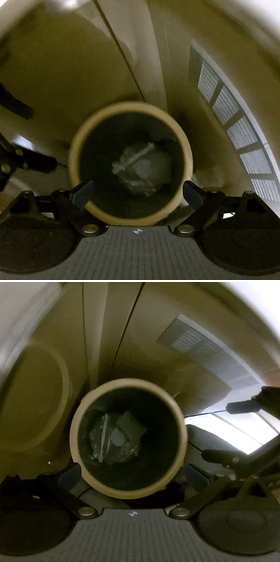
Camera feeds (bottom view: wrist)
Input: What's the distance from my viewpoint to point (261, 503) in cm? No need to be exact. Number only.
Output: 5
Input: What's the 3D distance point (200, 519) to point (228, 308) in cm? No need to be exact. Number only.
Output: 21
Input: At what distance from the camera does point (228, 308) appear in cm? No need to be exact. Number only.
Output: 14
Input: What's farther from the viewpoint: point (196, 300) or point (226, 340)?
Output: point (226, 340)
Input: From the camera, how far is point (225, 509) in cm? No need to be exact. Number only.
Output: 5
